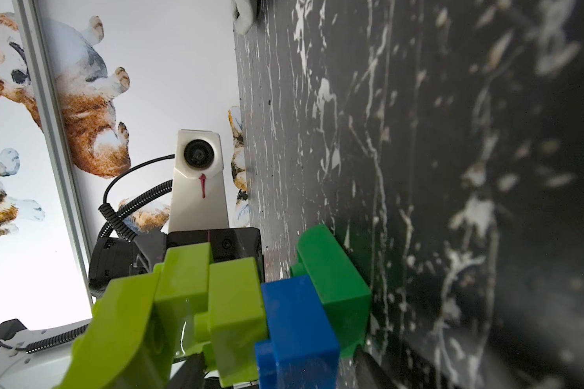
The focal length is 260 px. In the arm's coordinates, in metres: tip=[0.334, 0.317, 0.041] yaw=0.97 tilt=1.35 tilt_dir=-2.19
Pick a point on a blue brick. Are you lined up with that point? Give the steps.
Blue brick: pixel (298, 343)
Spot straight below the gripper: (283, 366)
Gap right in the image ≈ 0.008 m
Gap up in the image ≈ 0.019 m
Image right, in the arm's axes = (cos(yaw), sin(yaw)) = (cos(0.97), sin(0.97)) = (0.565, 0.825)
Image up, in the arm's axes = (-sin(yaw), cos(yaw)) = (-0.825, 0.565)
Move = gap right * image right + gap up * image up = 0.008 * (0.565, 0.825) + 0.019 * (-0.825, 0.565) = (-0.011, 0.017) m
Target = tip + move = (0.334, 0.317) + (-0.011, 0.017) = (0.323, 0.334) m
Length of the move = sqrt((-0.011)^2 + 0.017^2) = 0.02025 m
Lined up (within 0.02 m)? 0.02025 >= 0.02, so no
